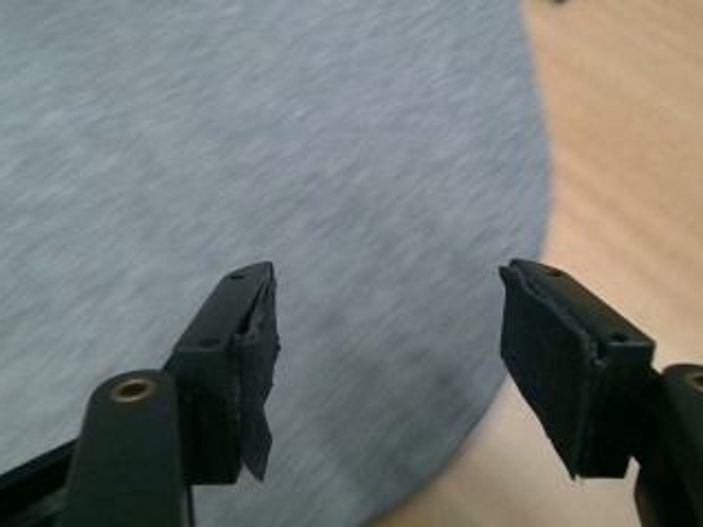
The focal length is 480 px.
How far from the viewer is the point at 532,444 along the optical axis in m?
0.124

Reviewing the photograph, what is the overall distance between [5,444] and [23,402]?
10mm

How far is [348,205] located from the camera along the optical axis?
14.9cm

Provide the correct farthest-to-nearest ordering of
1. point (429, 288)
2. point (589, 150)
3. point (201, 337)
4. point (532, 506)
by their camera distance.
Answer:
point (589, 150) → point (429, 288) → point (532, 506) → point (201, 337)

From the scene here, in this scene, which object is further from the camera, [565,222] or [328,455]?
[565,222]

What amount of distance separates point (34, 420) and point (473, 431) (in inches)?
4.43

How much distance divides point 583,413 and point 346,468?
0.222 ft

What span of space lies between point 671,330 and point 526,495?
2.55 inches

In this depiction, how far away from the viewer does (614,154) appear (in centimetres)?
16.3

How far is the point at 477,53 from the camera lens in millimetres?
179

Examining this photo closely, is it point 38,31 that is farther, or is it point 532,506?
point 38,31

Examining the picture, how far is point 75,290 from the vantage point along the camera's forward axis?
0.135 metres

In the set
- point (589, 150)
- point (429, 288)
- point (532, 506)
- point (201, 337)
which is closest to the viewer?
point (201, 337)

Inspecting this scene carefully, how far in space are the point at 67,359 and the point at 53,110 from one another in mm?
87

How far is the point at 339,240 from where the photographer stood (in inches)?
5.68

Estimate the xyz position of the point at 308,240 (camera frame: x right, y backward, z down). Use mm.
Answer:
(-13, -144, -7)

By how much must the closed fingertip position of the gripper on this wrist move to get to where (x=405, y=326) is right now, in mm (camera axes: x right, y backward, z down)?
(7, -22, 11)

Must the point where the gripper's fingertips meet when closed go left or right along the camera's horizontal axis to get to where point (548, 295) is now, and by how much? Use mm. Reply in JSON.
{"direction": "right", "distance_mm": 26}

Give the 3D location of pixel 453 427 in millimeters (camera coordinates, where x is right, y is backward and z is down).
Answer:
(27, -124, 43)

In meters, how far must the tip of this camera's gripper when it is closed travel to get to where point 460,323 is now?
0.034

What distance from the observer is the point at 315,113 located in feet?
0.536

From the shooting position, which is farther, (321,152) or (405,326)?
(321,152)

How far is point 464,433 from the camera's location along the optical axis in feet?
0.407

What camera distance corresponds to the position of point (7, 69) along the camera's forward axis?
0.166m

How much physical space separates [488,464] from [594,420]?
60 mm

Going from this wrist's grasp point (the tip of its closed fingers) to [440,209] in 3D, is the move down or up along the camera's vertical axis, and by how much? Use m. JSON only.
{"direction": "up", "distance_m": 0.023}

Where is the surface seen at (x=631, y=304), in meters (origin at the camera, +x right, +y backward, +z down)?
(0.083, -0.140, 0.012)
